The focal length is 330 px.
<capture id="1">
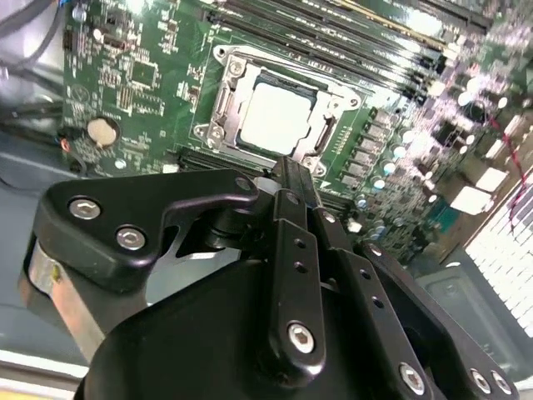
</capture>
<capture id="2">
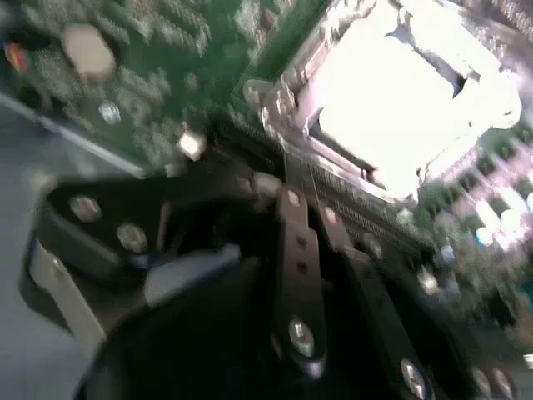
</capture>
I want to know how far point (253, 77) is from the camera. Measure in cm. 14.1
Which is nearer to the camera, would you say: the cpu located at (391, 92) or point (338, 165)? cpu located at (391, 92)
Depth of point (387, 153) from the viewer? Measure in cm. 14.9
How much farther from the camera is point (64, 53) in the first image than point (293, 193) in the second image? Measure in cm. 9.4
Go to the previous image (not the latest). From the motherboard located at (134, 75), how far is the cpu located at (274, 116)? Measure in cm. 9.7
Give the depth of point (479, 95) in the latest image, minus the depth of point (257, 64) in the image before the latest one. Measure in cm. -7.7
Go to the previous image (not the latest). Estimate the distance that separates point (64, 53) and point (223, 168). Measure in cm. 12.7
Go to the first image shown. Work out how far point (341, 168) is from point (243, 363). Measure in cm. 20.8
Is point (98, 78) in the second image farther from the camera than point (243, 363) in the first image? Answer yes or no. yes
